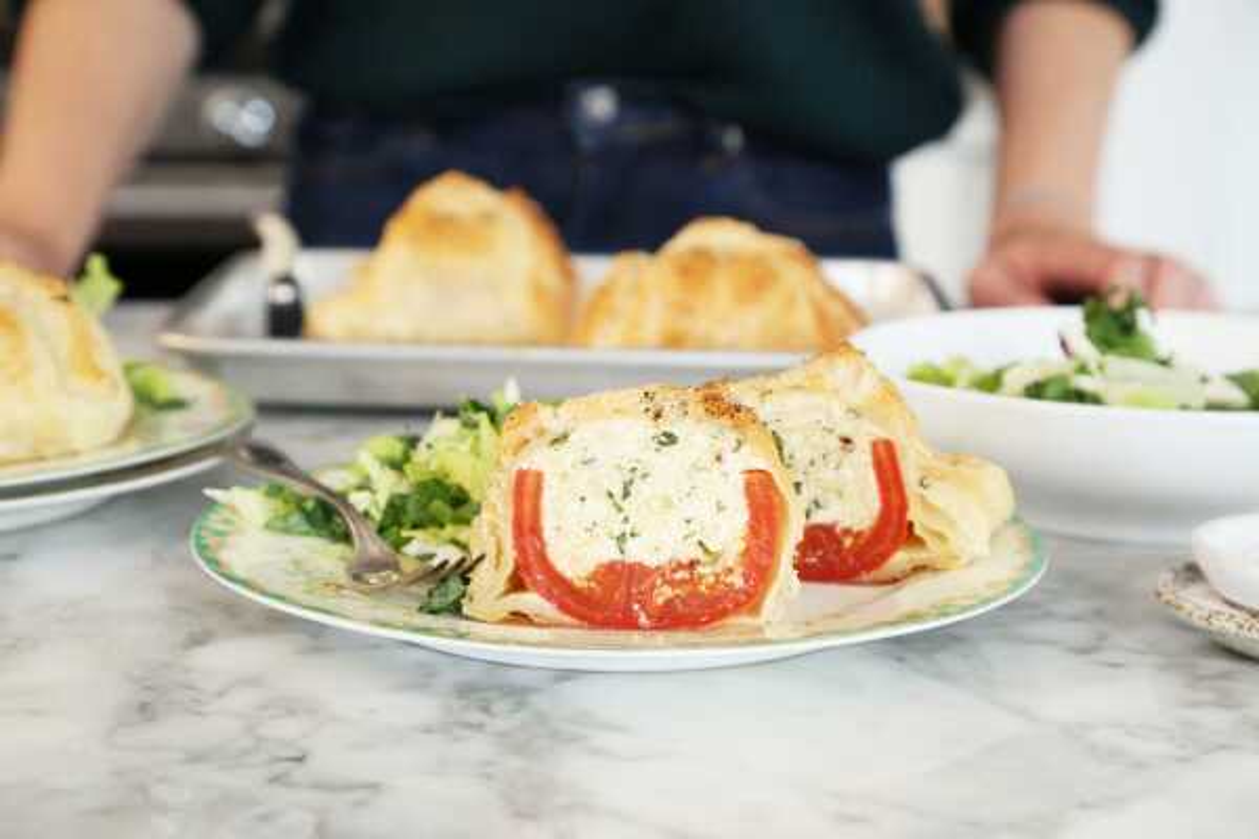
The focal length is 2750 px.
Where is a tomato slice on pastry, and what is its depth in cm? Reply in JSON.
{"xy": [645, 579], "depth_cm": 79.6}
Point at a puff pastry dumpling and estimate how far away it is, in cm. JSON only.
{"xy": [636, 517], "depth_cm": 79.9}
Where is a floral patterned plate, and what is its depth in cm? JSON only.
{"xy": [607, 651], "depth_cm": 76.5}
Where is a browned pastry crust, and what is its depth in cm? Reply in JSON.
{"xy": [718, 294], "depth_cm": 122.8}
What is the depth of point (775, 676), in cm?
82.0
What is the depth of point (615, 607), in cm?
79.8
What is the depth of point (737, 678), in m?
0.817
